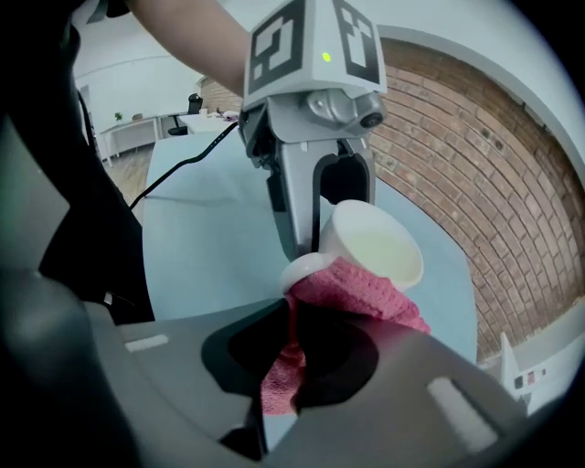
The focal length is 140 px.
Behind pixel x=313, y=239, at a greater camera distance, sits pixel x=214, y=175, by 0.172 meters.
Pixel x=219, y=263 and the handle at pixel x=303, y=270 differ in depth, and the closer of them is the handle at pixel x=303, y=270.
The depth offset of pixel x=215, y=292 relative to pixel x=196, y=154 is -0.215 meters.
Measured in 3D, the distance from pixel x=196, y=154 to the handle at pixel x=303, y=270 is 0.482 meters.
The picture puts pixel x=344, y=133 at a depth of 0.085 meters.
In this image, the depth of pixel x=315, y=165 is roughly 0.082 meters.
